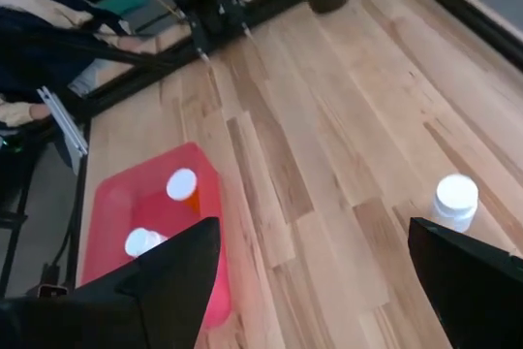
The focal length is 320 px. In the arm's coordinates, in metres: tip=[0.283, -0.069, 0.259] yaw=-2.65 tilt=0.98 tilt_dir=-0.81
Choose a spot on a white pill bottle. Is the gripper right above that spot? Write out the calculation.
White pill bottle: pixel (454, 204)
Where the gripper would land: (396, 325)
Error right in the picture ≈ 0.075 m
Error up in the picture ≈ 0.091 m
Picture right, in the arm's axes = (cos(yaw), sin(yaw)) = (cos(-2.65), sin(-2.65)) = (-0.882, -0.472)
Picture up, in the arm's axes = (-sin(yaw), cos(yaw)) = (0.472, -0.882)
Move = error right · picture right + error up · picture up = 0.075 · (-0.882, -0.472) + 0.091 · (0.472, -0.882) = (-0.023, -0.116) m
Target = tip + move = (0.283, -0.069) + (-0.023, -0.116) = (0.260, -0.185) m
Distance to move = √((-0.023)² + (-0.116)²) = 0.118 m
Lined up (within 0.02 m)? 0.118 ≥ 0.02, so no
